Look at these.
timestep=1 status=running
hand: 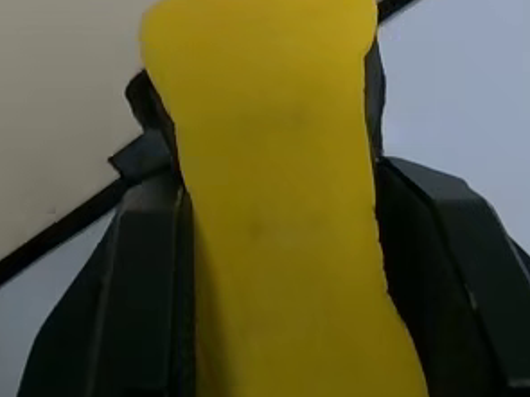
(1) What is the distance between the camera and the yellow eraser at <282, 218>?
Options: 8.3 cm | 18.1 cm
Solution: 8.3 cm
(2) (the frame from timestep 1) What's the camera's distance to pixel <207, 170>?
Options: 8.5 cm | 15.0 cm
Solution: 8.5 cm
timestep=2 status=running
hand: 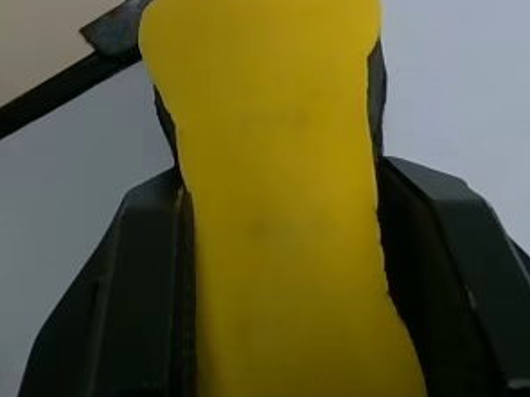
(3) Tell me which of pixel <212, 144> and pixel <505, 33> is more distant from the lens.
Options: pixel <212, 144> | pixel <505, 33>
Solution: pixel <505, 33>
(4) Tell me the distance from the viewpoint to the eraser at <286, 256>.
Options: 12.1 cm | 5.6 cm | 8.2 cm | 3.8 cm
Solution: 8.2 cm
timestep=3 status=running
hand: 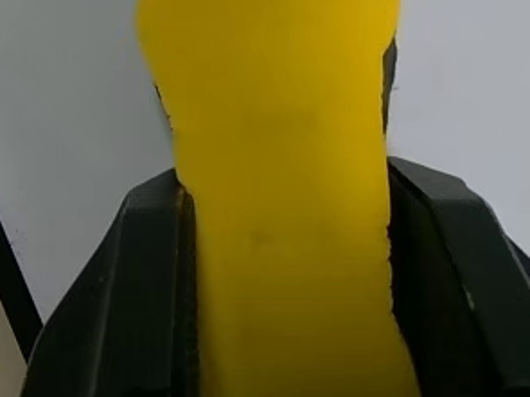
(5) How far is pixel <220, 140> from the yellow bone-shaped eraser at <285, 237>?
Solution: 1.4 cm
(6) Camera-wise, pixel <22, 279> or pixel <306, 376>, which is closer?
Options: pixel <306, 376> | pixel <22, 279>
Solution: pixel <306, 376>
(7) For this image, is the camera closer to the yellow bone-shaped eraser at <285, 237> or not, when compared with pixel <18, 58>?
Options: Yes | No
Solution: Yes
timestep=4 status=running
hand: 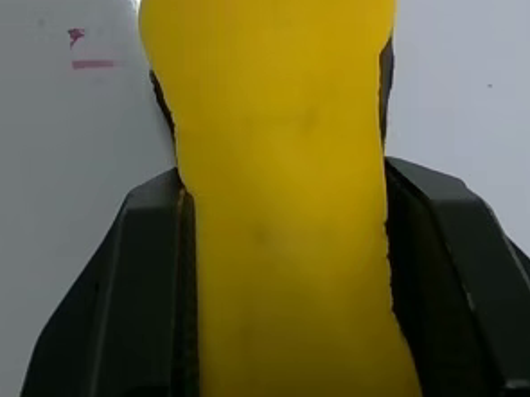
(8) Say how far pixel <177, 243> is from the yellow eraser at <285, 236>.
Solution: 1.4 cm
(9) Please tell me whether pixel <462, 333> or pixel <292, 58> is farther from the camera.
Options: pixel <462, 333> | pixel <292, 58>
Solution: pixel <292, 58>
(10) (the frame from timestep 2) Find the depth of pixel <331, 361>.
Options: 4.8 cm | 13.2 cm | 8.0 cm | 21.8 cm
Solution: 8.0 cm
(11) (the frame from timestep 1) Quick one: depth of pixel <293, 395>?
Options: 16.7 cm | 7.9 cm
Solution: 7.9 cm
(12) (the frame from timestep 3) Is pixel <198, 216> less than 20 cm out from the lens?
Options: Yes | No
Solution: Yes
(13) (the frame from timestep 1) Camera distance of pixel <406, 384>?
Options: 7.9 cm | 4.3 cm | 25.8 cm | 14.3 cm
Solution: 7.9 cm
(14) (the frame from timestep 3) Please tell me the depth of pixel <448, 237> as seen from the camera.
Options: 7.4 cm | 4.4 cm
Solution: 7.4 cm
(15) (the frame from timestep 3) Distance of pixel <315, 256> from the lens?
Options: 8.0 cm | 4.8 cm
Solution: 8.0 cm
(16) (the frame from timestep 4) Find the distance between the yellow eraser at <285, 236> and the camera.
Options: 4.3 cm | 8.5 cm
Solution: 8.5 cm
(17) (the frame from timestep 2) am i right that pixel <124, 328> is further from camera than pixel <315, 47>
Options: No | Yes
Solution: No
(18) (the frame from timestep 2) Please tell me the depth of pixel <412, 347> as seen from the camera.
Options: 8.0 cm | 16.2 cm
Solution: 8.0 cm
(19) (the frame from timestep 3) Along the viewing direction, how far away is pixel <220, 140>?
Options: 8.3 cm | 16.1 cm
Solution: 8.3 cm
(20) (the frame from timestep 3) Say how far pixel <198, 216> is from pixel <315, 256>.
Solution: 1.4 cm
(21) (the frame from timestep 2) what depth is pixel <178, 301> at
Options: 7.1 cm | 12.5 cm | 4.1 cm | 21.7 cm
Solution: 7.1 cm
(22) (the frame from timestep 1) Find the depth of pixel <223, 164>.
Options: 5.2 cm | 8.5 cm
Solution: 8.5 cm
